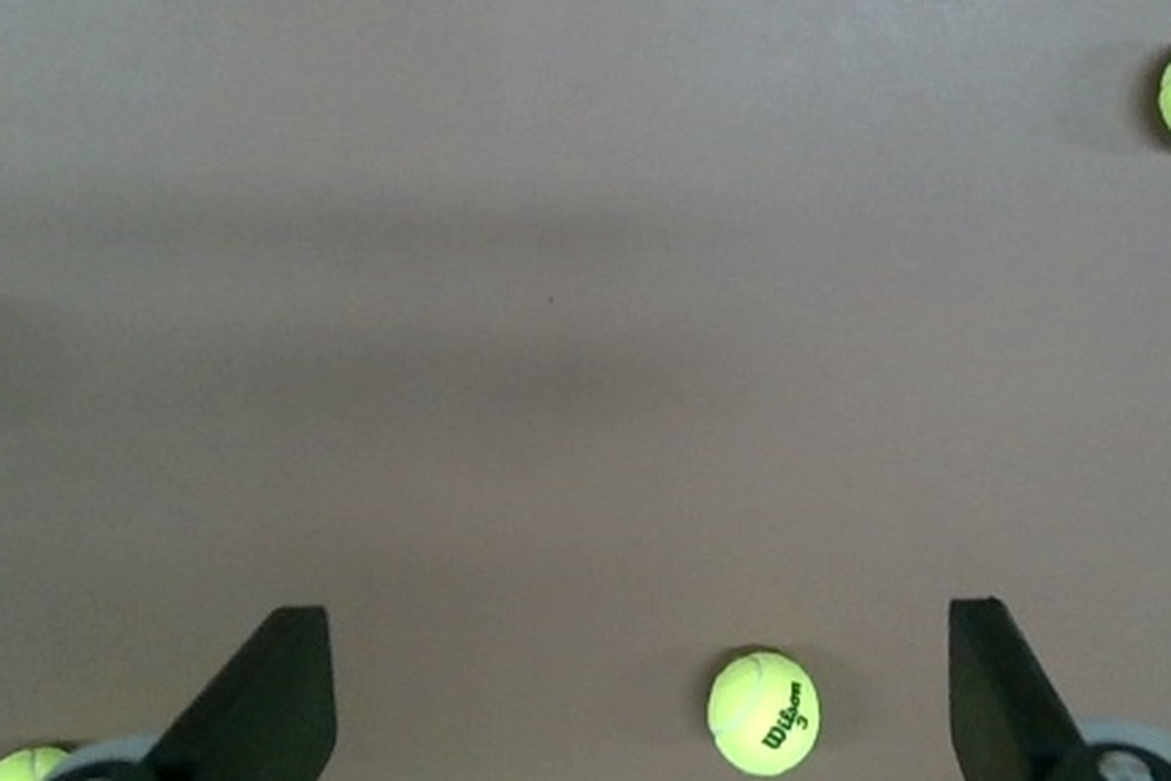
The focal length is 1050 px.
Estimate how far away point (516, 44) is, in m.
0.607
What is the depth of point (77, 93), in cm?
61.2
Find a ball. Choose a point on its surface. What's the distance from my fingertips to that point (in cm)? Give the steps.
Where the fingertips would meet: at (642, 616), depth ≈ 16.4 cm
Ball: at (763, 711), depth ≈ 60.8 cm
Forward = object depth - fingertip depth = 60.8 - 16.4 = 44.4 cm
Right of the fingertips ≈ 4.1 cm
Down from the fingertips ≈ 21.8 cm
Distance = √(forward² + right² + down²) = √(44.4² + 4.1² + 21.8²) = 49.6 cm
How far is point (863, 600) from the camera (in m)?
0.658
